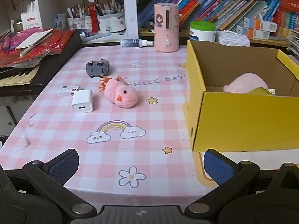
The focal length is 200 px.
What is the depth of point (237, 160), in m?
0.287
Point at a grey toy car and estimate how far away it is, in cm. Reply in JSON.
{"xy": [97, 67], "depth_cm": 51.7}
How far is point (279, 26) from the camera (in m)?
0.691
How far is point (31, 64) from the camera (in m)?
0.515
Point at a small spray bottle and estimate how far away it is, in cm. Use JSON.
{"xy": [135, 43], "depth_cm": 68.8}
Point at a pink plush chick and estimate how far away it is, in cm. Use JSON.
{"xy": [120, 95], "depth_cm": 39.5}
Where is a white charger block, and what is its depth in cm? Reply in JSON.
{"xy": [82, 101], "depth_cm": 39.7}
